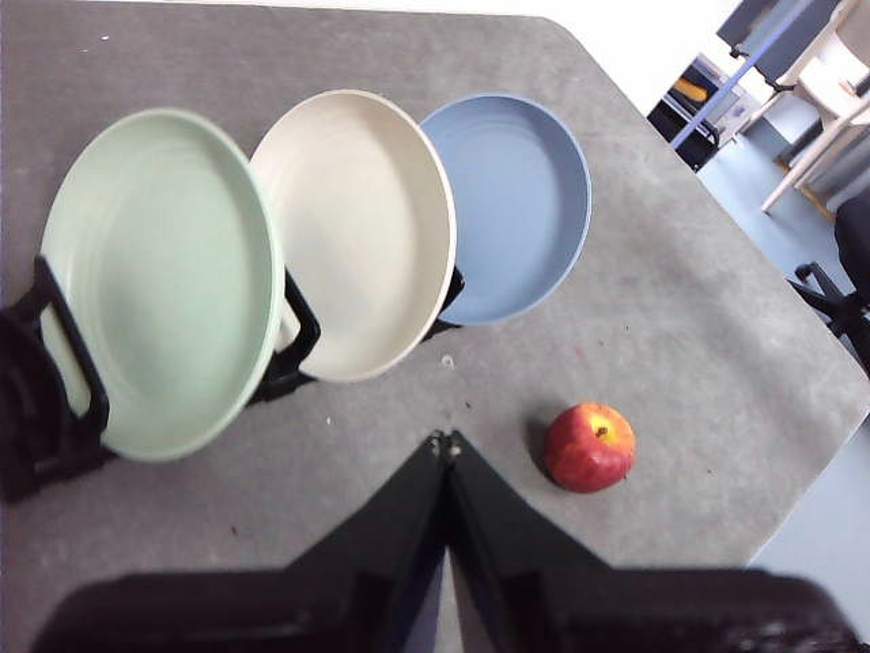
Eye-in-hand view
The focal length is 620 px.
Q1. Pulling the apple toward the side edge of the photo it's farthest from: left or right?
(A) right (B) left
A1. B

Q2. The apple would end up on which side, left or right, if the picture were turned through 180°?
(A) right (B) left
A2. B

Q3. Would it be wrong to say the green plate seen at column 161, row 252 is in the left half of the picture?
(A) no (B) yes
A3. A

